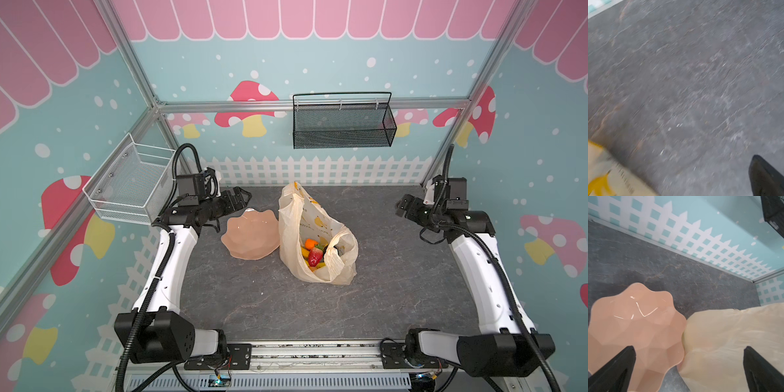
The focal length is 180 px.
Please report the distance between the lens and the spot at pixel x=592, y=32.
A) 76.5 cm
B) 46.5 cm
C) 126.0 cm
D) 207.3 cm
B
Depth to the spot at pixel x=660, y=51, please.
A) 41.4 cm
B) 71.5 cm
C) 24.0 cm
D) 123.6 cm
A
Tell me the distance from the camera to the spot at pixel x=611, y=169.
A) 22.4 cm
B) 34.9 cm
C) 14.4 cm
D) 9.2 cm
B
I'd like the distance from the camera to the spot at pixel x=659, y=109.
A) 8.9 cm
B) 39.9 cm
C) 84.5 cm
D) 18.9 cm
B
Find the distance between the spot at pixel x=725, y=69 and the camera.
A) 148.3 cm
B) 37.9 cm
C) 293.2 cm
D) 75.0 cm
B
Not the pixel distance, the real one: how far is the spot at pixel x=660, y=51 from the spot at pixel x=611, y=169?
A) 105.7 cm
B) 25.8 cm
C) 52.2 cm
B
Find the distance between the spot at pixel x=691, y=183 and the camera.
A) 37.1 cm
B) 63.2 cm
A
Next, the distance between the spot at pixel x=691, y=183 and the spot at pixel x=718, y=46.
A) 203.6 cm
B) 26.9 cm
C) 52.8 cm
D) 103.7 cm
B
